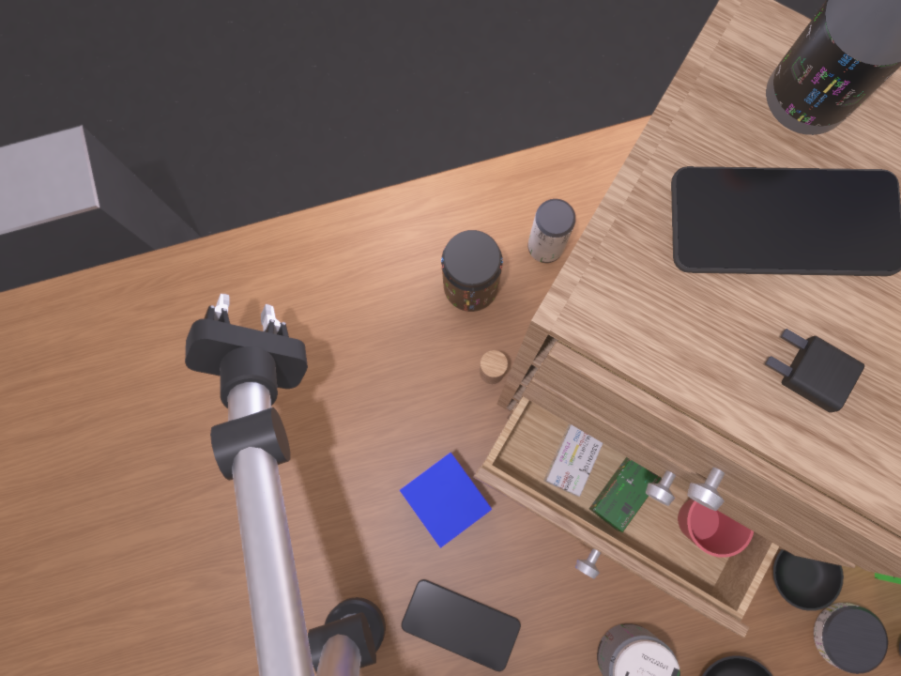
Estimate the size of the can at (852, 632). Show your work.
Real span ≈ 8.4 cm
Edges: (836, 666), (865, 609)
Span in pixels = √((865 - 836)² + (666 - 609)²) = 64 px
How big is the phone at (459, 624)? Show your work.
Real span ≈ 15.0 cm
Edges: (409, 603), (513, 647)
Span in pixels = √((513 - 409)² + (647 - 603)²) = 113 px
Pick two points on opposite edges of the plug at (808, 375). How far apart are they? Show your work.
Real span ≈ 3.9 cm
Edges: (798, 393), (828, 343)
Span in pixels = √((828 - 798)² + (393 - 343)²) = 58 px
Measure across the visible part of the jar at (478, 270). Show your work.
Real span ≈ 7.5 cm
Edges: (442, 270), (501, 270)
Span in pixels = 501 - 442 = 59 px
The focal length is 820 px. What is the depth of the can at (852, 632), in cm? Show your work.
Depth = focal length × real span / span in pixels = 820 × 8.4 / 64 = 107.6 cm
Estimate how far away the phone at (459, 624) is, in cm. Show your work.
Depth = focal length × real span / span in pixels = 820 × 15.0 / 113 = 108.8 cm
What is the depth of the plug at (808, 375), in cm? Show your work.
Depth = focal length × real span / span in pixels = 820 × 3.9 / 58 = 55.1 cm
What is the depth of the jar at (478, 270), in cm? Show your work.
Depth = focal length × real span / span in pixels = 820 × 7.5 / 59 = 104.2 cm
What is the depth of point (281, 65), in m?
2.200
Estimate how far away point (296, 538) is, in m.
1.133
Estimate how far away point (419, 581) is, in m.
1.114
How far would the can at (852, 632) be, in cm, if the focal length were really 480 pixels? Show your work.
Depth = focal length × real span / span in pixels = 480 × 8.4 / 64 = 63.0 cm
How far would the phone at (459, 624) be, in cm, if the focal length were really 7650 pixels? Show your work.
Depth = focal length × real span / span in pixels = 7650 × 15.0 / 113 = 1015.5 cm
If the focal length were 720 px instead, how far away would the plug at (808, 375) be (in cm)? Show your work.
Depth = focal length × real span / span in pixels = 720 × 3.9 / 58 = 48.4 cm
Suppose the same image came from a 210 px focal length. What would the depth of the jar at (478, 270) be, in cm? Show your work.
Depth = focal length × real span / span in pixels = 210 × 7.5 / 59 = 26.7 cm
